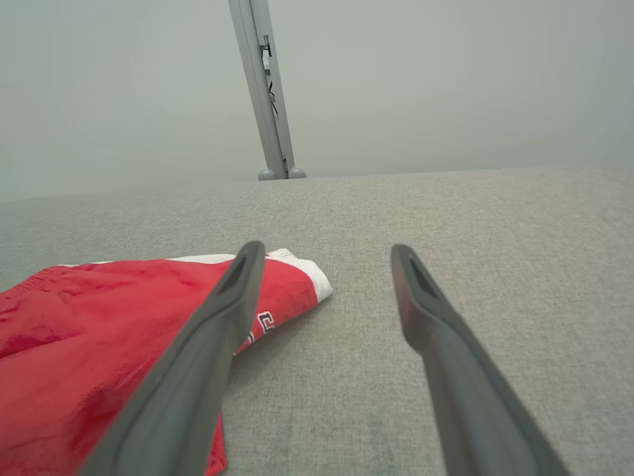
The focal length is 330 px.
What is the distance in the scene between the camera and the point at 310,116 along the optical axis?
0.637 meters

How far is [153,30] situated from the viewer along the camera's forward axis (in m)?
0.576

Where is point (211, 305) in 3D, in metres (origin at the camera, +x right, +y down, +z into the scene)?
(-0.026, 0.017, 0.080)

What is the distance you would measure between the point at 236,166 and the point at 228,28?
0.882ft

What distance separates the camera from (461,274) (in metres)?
0.235

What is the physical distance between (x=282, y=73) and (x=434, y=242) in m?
0.479

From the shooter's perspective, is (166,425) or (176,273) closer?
(166,425)

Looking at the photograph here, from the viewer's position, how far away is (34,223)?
395 millimetres

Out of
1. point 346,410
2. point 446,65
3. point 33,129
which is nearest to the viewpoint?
point 346,410

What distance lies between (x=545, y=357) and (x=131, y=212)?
1.380 ft

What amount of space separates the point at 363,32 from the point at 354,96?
4.16 inches

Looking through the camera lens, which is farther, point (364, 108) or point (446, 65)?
point (364, 108)

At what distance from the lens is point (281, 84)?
60.7cm

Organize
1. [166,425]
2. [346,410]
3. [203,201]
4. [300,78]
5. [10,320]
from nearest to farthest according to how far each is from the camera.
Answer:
1. [166,425]
2. [346,410]
3. [10,320]
4. [203,201]
5. [300,78]

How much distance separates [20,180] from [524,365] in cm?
114.1

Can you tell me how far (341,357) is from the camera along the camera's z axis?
7.67 inches

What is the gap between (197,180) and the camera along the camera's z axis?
0.764 meters

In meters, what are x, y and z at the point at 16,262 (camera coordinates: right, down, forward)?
(-0.303, 0.024, 0.322)

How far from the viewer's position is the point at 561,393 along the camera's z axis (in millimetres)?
163

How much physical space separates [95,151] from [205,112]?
0.308 meters

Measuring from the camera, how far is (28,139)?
2.492 ft

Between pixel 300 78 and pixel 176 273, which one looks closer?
pixel 176 273

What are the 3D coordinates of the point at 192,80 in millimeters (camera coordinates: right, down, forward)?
(-243, -306, 624)
